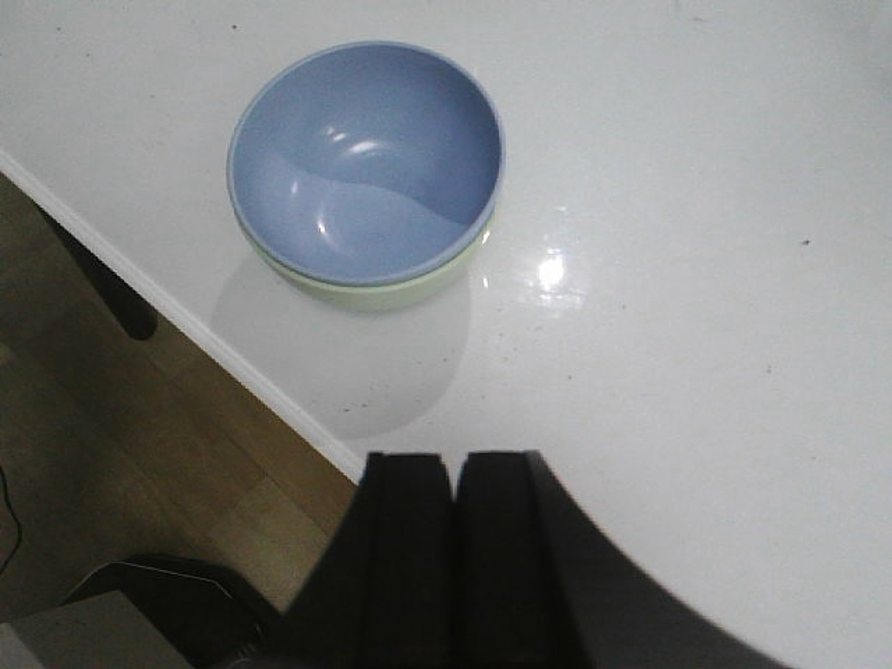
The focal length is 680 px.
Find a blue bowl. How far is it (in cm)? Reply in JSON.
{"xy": [367, 154], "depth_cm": 38.9}
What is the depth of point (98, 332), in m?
1.254
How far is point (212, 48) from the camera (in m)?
0.468
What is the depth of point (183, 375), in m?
1.216
